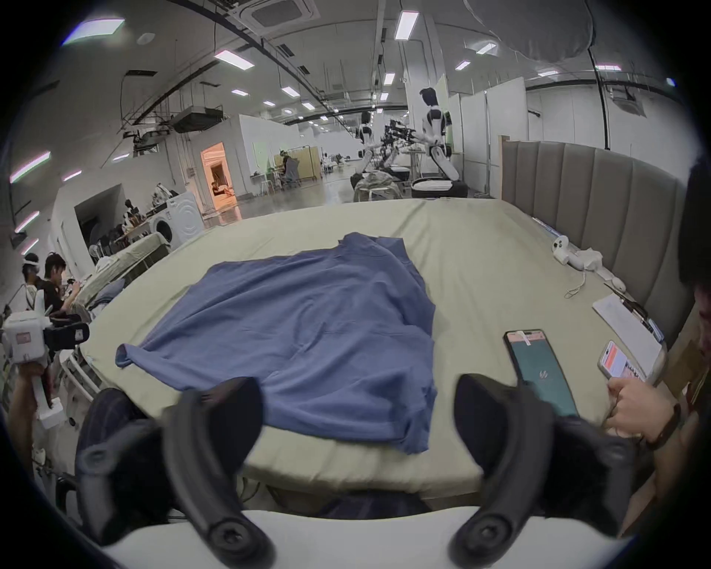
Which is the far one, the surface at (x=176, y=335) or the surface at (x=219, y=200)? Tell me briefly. My answer is the surface at (x=219, y=200).
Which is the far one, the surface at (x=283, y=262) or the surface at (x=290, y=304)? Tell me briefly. My answer is the surface at (x=283, y=262).
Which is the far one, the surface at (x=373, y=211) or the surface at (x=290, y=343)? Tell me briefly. My answer is the surface at (x=373, y=211).
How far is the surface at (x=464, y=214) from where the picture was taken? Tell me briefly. Close to 0.750 m.
